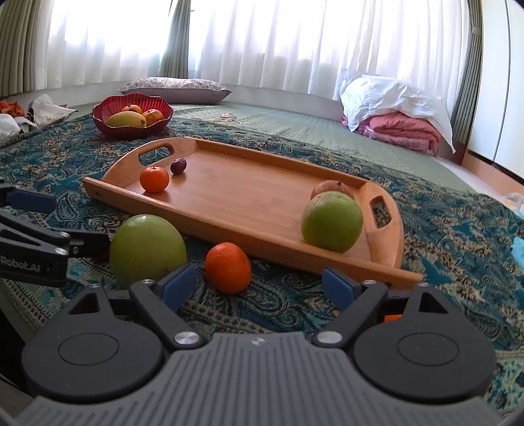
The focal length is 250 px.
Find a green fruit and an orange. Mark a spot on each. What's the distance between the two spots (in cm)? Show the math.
Green fruit: pixel (147, 251), depth ~ 14.1 cm
Orange: pixel (228, 267), depth ~ 16.3 cm
Offset across the image ~ 5.1 cm
Depth offset = 16.3 - 14.1 = 2.2 cm
Total distance = sqrt(offset across the image**2 + depth offset**2) = sqrt(5.1**2 + 2.2**2) = 5.6 cm
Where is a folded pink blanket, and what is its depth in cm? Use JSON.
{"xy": [406, 133], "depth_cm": 113.2}
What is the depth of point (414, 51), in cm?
120.7
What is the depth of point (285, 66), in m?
1.52
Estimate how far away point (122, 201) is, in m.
0.23
